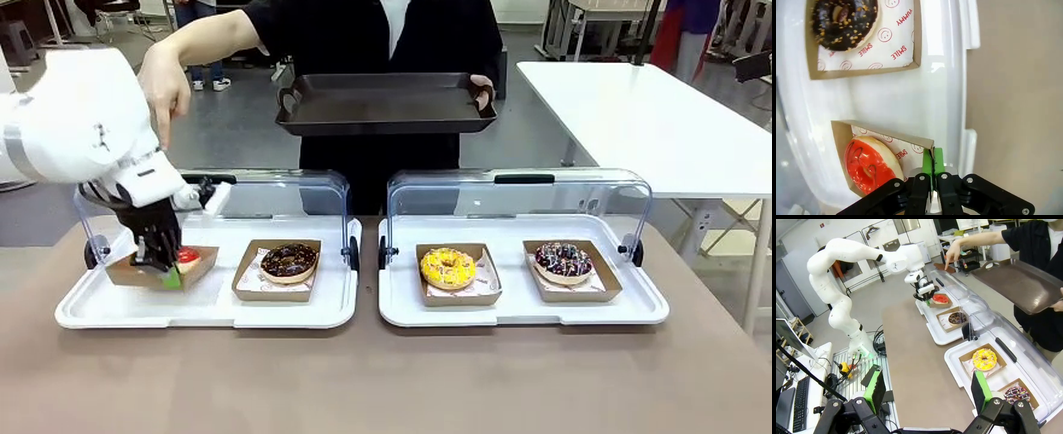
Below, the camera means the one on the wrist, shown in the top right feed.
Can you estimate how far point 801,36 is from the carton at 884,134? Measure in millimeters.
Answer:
183 millimeters
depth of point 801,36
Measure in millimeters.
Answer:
171 millimeters
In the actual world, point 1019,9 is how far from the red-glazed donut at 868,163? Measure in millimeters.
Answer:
271 millimeters
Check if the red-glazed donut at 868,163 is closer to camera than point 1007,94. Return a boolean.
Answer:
true
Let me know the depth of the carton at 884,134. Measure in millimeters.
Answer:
171 millimeters
